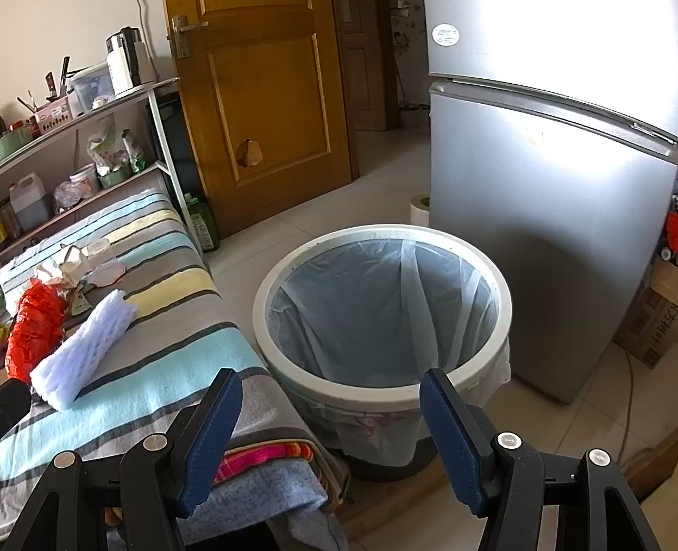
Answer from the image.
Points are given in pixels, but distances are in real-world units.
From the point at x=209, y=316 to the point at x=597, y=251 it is 55.4 centimeters.
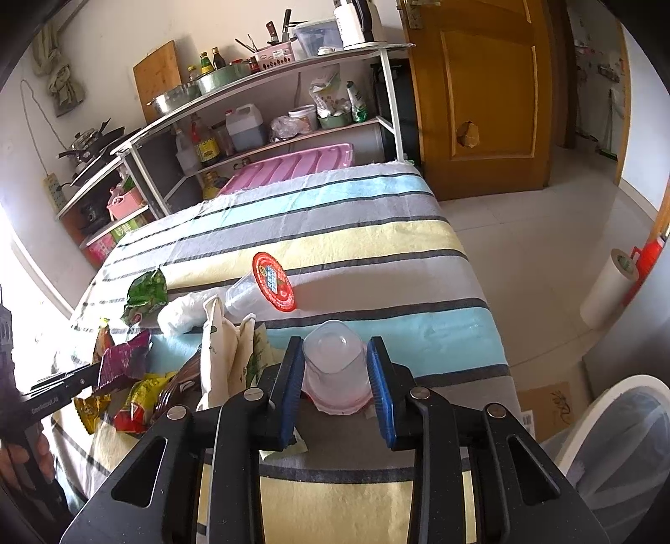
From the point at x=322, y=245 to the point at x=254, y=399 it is 17.2 centimeters.
